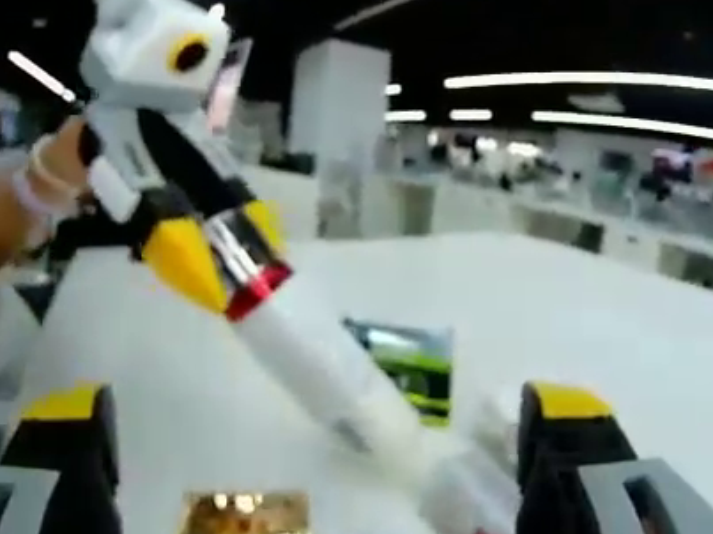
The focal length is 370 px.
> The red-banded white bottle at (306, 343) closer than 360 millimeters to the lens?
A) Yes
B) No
A) Yes
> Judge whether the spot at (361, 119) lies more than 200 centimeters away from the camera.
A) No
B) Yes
B) Yes
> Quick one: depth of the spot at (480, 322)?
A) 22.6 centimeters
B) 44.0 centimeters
B) 44.0 centimeters
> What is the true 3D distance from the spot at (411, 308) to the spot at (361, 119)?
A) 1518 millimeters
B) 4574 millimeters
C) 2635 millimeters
B) 4574 millimeters
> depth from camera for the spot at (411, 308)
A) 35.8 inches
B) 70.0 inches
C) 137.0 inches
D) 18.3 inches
D) 18.3 inches
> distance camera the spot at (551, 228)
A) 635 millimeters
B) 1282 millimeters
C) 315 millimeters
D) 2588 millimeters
D) 2588 millimeters
